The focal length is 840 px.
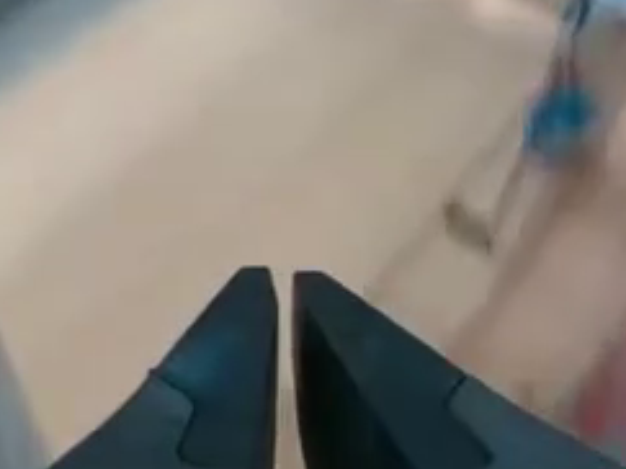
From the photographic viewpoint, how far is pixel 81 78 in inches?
14.88

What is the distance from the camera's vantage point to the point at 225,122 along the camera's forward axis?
370 millimetres

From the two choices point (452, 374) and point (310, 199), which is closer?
point (452, 374)

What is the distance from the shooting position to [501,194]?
0.546 m

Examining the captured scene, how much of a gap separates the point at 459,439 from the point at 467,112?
13.11 inches

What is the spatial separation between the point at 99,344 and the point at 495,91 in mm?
214

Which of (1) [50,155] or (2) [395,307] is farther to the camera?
(2) [395,307]

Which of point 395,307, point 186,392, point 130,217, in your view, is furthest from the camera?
point 395,307

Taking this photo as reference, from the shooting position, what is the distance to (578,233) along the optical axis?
535 millimetres

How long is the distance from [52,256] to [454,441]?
0.922 feet

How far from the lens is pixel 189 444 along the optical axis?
62 mm

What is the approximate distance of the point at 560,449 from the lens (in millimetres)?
65

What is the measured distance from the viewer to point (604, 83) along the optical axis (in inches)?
19.95

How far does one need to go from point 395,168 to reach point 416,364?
0.289m

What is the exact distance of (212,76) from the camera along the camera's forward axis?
15.20 inches

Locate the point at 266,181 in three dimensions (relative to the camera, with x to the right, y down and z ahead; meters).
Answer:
(-0.021, -0.023, 0.353)

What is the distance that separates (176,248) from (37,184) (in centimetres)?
6.8

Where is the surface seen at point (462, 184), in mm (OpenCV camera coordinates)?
(61, -22, 362)

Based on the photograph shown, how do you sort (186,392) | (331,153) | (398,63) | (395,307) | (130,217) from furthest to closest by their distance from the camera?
(395,307) > (398,63) > (331,153) > (130,217) > (186,392)

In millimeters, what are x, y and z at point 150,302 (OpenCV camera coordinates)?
(-62, 26, 316)

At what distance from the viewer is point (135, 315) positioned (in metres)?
0.312

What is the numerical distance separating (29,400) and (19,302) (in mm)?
40

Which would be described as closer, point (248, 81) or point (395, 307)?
point (248, 81)
